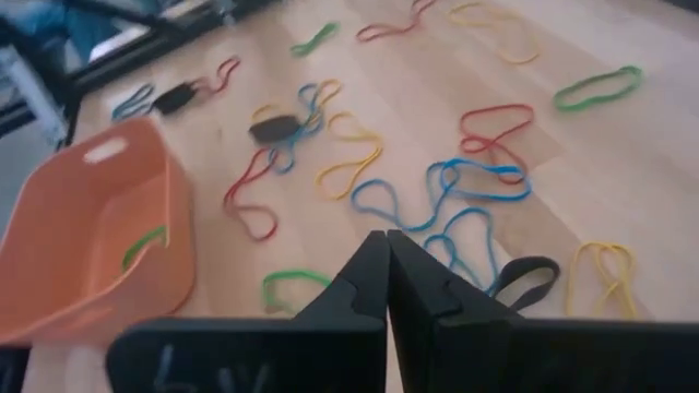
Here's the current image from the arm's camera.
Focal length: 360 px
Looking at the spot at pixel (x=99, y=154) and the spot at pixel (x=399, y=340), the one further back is the spot at pixel (x=99, y=154).
